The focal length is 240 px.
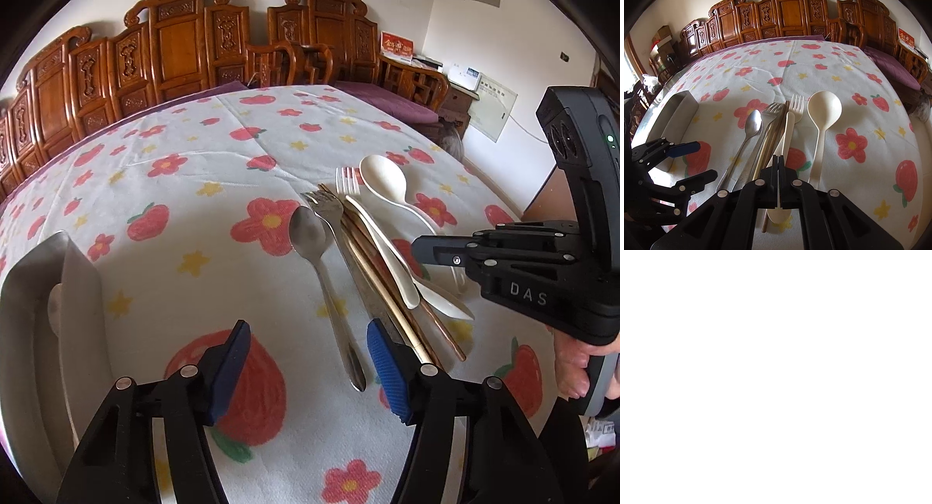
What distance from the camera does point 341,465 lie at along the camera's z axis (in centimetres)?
10.1

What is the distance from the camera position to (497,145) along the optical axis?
107.2 centimetres

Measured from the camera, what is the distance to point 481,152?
3.987 feet

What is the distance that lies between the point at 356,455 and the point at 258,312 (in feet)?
0.37

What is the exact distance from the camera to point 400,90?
1010 mm

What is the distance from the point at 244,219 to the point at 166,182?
12.3 cm

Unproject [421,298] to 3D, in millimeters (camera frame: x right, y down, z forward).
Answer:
(86, 26, 169)

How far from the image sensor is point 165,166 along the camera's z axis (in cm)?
24.5

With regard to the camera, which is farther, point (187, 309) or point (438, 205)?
point (438, 205)

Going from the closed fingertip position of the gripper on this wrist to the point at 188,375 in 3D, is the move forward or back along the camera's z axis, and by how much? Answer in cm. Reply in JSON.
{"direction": "back", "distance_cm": 6.1}

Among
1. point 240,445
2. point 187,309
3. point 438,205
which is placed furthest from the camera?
point 438,205

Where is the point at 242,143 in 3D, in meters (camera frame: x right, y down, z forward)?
(-0.090, -0.161, 0.283)

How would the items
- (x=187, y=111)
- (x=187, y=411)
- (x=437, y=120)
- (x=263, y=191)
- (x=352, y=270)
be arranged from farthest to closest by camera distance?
(x=437, y=120) → (x=187, y=111) → (x=263, y=191) → (x=352, y=270) → (x=187, y=411)

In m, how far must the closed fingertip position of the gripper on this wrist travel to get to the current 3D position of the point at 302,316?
0.03

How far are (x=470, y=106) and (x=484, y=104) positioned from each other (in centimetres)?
11.3

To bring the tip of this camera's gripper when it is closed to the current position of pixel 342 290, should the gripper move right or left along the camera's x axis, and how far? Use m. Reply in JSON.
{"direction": "right", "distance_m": 0.024}

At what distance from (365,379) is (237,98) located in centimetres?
56.1

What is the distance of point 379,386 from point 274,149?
0.923ft

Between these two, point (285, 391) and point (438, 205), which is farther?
point (438, 205)

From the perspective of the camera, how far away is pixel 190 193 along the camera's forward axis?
21.7cm

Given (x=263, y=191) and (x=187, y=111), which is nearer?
(x=263, y=191)

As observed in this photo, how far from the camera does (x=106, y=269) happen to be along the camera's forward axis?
0.16 m

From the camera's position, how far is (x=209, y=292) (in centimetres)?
15.8

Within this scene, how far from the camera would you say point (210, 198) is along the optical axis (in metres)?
0.21

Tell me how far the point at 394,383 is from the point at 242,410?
0.297 ft

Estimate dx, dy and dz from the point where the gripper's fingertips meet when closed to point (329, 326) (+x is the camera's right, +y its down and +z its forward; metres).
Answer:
(0.013, 0.007, 0.023)

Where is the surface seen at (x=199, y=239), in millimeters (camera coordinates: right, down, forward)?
(-92, -20, 184)
